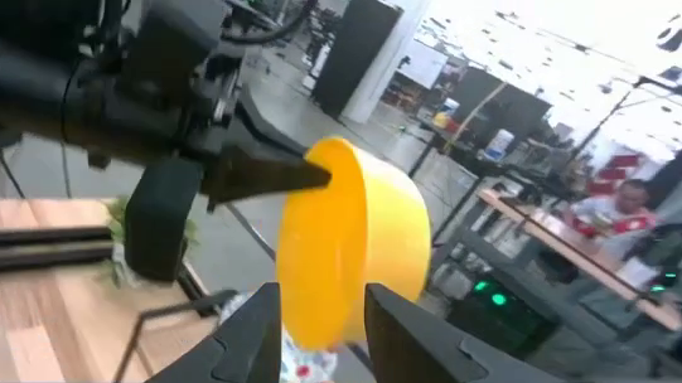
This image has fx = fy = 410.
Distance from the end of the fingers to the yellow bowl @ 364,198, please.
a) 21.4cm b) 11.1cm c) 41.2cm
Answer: b
